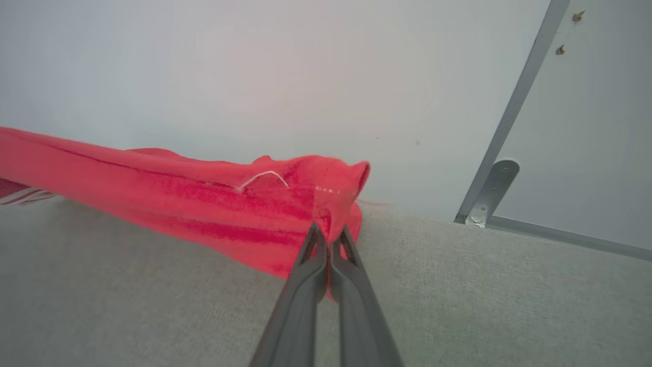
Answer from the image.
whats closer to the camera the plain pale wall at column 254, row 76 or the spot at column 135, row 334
spot at column 135, row 334

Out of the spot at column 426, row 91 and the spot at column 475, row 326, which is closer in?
spot at column 475, row 326

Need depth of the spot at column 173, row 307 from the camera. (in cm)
21.6

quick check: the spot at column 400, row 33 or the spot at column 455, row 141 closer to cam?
spot at column 400, row 33

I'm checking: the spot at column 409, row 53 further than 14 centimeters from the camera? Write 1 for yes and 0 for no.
1

